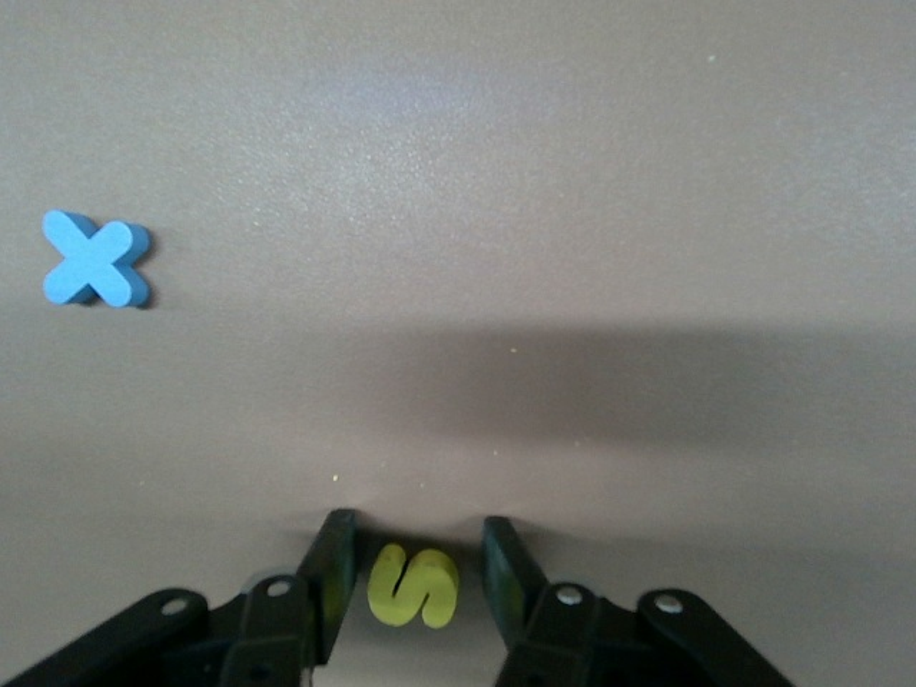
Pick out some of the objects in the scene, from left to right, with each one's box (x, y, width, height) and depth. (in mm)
- blue letter X: [43, 210, 107, 98], 142 mm
- yellow letter S: [368, 544, 91, 84], 146 mm

